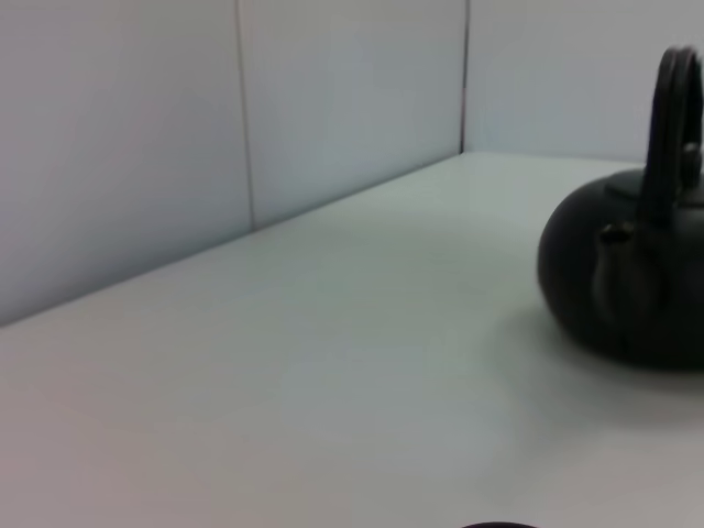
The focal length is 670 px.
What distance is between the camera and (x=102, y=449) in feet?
1.003

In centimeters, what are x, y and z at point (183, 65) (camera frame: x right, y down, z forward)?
(-12.6, -15.7, 52.5)

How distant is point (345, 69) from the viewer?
692 millimetres

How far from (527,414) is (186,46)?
0.380m

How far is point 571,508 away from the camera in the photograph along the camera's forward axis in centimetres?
25.6

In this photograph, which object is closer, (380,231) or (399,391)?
(399,391)

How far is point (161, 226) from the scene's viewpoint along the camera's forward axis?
0.540 meters

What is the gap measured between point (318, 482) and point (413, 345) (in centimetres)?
12.9

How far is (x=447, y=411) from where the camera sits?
1.054 feet

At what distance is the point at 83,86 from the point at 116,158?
56 mm

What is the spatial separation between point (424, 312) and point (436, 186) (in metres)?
0.350

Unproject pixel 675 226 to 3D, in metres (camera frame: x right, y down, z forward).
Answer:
(0.153, -0.019, 0.313)

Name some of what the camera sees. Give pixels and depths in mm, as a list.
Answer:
- teapot (623, 279): 290 mm

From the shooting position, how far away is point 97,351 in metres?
0.400

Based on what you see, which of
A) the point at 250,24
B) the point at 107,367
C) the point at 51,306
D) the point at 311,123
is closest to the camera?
the point at 107,367

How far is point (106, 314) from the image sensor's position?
0.451 metres

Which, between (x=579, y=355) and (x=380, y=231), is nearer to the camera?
(x=579, y=355)

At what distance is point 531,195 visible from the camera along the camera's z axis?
0.699 meters
